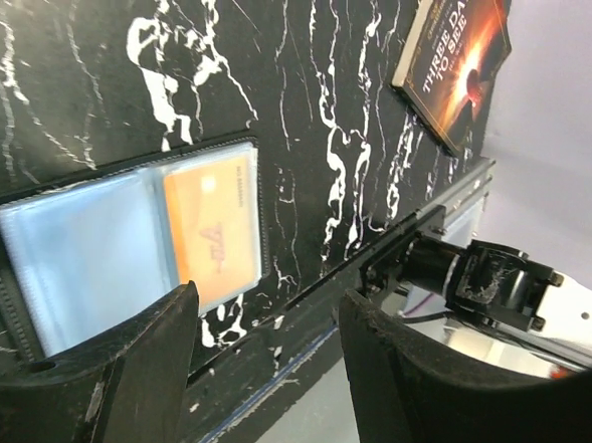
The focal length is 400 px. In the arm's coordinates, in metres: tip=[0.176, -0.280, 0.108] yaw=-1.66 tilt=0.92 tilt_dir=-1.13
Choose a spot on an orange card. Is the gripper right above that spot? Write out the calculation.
Orange card: pixel (213, 226)
Where the gripper would land: (144, 232)
Offset right in the image ≈ 0.042 m
Offset up in the image ≈ -0.010 m
Image right, in the arm's axes = (cos(yaw), sin(yaw)) = (cos(-1.66), sin(-1.66)) = (-0.089, -0.996)
Image up, in the arm's axes = (-sin(yaw), cos(yaw)) = (0.996, -0.089)
Move = offset right · image right + offset up · image up = 0.042 · (-0.089, -0.996) + (-0.010) · (0.996, -0.089) = (-0.014, -0.041) m
Target = tip + move = (0.176, -0.280) + (-0.014, -0.041) = (0.162, -0.321) m
Length of the move = √((-0.014)² + (-0.041)²) = 0.043 m
Lined up (within 0.02 m)? 0.043 ≥ 0.02, so no
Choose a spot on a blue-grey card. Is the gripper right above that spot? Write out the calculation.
Blue-grey card: pixel (88, 252)
Where the gripper would land: (144, 232)
Offset right in the image ≈ -0.029 m
Offset up in the image ≈ -0.002 m
Image right, in the arm's axes = (cos(yaw), sin(yaw)) = (cos(-1.66), sin(-1.66)) = (-0.089, -0.996)
Image up, in the arm's axes = (-sin(yaw), cos(yaw)) = (0.996, -0.089)
Move = offset right · image right + offset up · image up = -0.029 · (-0.089, -0.996) + (-0.002) · (0.996, -0.089) = (0.001, 0.029) m
Target = tip + move = (0.176, -0.280) + (0.001, 0.029) = (0.177, -0.251) m
Length of the move = √(0.001² + 0.029²) = 0.029 m
Lined up (within 0.02 m)? 0.029 ≥ 0.02, so no
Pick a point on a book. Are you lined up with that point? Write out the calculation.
Book: pixel (454, 65)
Where the gripper would land: (144, 232)
Offset right in the image ≈ 0.368 m
Offset up in the image ≈ 0.070 m
Image right, in the arm's axes = (cos(yaw), sin(yaw)) = (cos(-1.66), sin(-1.66)) = (-0.089, -0.996)
Image up, in the arm's axes = (-sin(yaw), cos(yaw)) = (0.996, -0.089)
Move = offset right · image right + offset up · image up = 0.368 · (-0.089, -0.996) + 0.070 · (0.996, -0.089) = (0.037, -0.373) m
Target = tip + move = (0.176, -0.280) + (0.037, -0.373) = (0.213, -0.653) m
Length of the move = √(0.037² + (-0.373)²) = 0.375 m
Lined up (within 0.02 m)? 0.375 ≥ 0.02, so no
